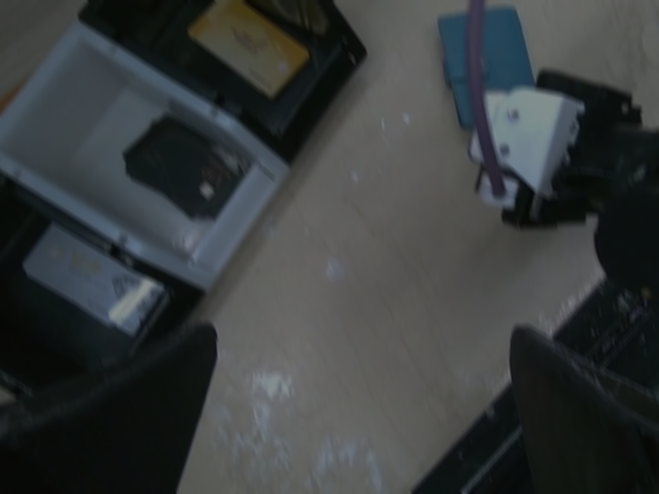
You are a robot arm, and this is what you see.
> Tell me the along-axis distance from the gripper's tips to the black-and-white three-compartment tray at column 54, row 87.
Looks like 0.259m.
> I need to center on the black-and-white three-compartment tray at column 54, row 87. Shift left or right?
Easy: left.
